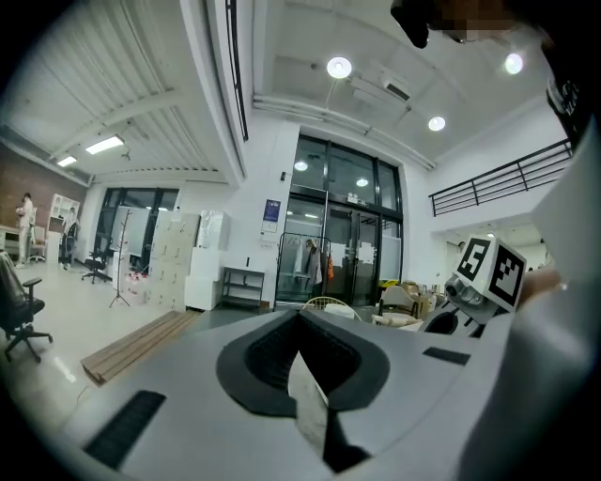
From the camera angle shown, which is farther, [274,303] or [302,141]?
[302,141]

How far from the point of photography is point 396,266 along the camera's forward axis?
362.1cm

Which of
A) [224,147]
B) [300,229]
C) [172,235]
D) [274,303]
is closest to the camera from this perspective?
[224,147]

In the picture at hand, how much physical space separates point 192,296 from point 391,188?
5829 mm

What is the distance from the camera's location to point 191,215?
6.975 feet

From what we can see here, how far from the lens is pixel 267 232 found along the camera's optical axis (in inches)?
108.93

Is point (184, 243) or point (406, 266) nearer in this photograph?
point (184, 243)

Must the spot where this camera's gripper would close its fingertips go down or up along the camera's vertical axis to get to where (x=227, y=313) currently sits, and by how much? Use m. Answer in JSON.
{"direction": "down", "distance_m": 1.147}

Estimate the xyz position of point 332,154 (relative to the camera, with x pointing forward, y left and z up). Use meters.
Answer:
(3.670, -1.011, 2.517)

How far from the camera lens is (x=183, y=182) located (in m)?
2.51

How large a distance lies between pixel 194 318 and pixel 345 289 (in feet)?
10.28

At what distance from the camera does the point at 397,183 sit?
397.7cm

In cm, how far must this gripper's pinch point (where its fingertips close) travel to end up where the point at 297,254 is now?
264.1

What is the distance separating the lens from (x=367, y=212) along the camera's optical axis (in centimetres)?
358.3

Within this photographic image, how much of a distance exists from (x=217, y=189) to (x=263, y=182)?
3.255 ft

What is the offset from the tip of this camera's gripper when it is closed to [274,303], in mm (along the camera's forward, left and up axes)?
(2571, 475, -1207)

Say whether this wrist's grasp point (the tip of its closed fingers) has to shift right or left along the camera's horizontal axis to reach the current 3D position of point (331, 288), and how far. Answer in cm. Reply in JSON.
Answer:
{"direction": "right", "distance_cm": 79.3}

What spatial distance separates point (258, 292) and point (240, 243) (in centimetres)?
100.7

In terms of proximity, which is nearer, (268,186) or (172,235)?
(172,235)

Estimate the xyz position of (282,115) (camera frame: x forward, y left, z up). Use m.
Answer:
(3.138, 0.437, 3.494)

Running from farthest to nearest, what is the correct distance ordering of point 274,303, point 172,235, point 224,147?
point 274,303
point 172,235
point 224,147

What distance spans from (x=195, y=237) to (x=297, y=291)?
2.25m

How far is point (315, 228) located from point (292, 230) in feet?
1.82

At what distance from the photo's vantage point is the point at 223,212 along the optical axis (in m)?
2.33

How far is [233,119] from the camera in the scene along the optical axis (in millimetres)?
1378

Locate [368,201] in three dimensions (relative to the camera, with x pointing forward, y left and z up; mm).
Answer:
(3729, -2019, 1138)

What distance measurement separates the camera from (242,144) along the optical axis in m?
1.99
